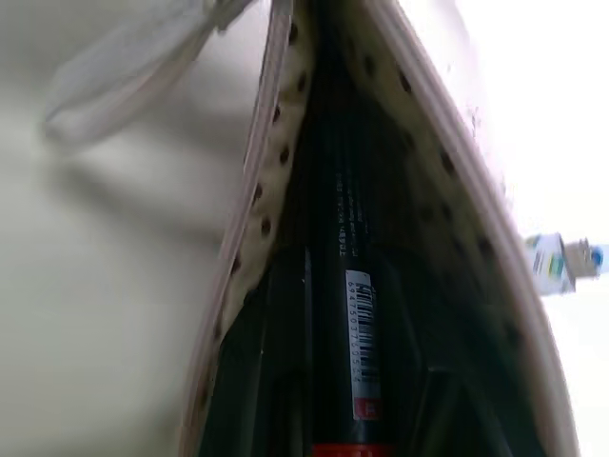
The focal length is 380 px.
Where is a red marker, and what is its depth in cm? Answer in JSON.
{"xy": [350, 286], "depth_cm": 7.5}
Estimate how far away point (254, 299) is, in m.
0.07
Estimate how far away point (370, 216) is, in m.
0.09
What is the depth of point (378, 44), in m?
0.06
